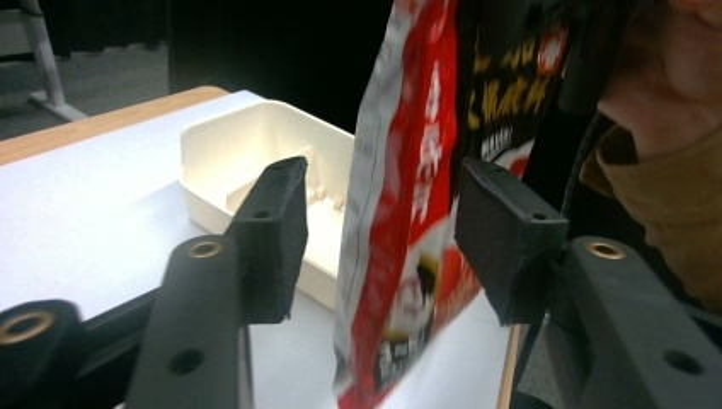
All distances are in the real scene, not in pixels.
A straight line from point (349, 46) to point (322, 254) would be 88.2 centimeters long.
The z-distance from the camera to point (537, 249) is 7.5 centimeters.
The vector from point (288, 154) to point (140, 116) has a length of 24.5 centimeters.
